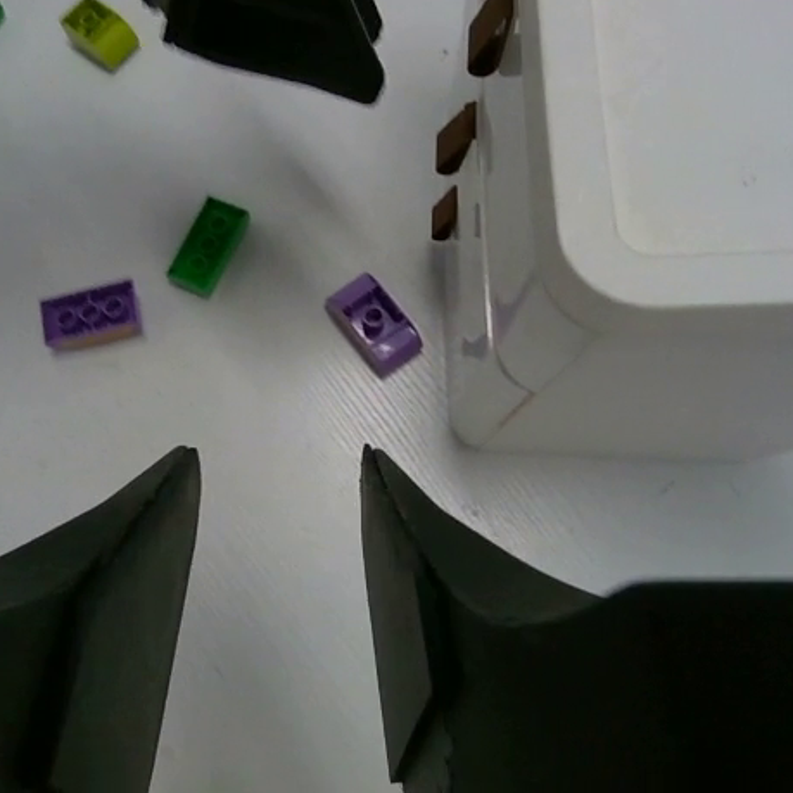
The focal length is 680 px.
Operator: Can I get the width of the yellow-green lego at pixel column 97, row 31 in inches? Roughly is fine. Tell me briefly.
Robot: Looks like 2 in.
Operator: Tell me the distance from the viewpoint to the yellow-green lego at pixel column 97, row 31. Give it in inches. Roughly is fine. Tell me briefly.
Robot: It's about 19 in away.
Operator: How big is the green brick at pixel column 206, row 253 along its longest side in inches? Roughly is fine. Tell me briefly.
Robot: It comes to about 3 in.
